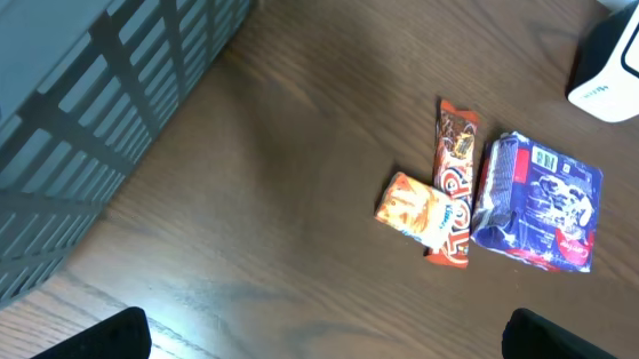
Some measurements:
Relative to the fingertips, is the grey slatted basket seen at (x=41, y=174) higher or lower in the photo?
Higher
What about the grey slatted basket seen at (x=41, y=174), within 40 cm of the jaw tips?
Yes
